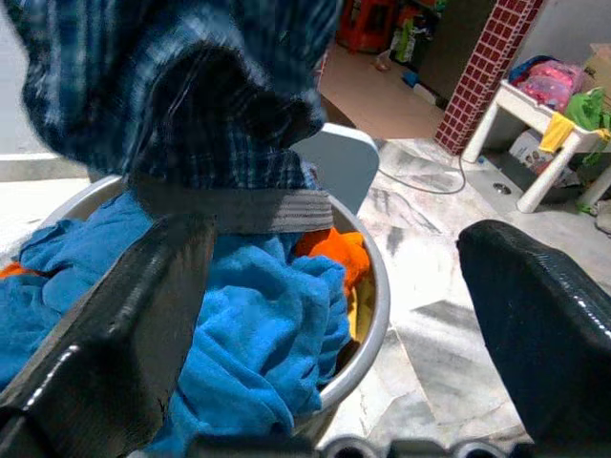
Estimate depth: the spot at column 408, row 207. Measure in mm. 1504 mm.
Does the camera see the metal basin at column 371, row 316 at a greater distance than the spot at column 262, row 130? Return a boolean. True
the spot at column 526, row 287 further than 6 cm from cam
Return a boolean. True
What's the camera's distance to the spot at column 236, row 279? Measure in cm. 25.2 cm.
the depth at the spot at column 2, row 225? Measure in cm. 109.9 cm.
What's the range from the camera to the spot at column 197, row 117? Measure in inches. 9.4 in.
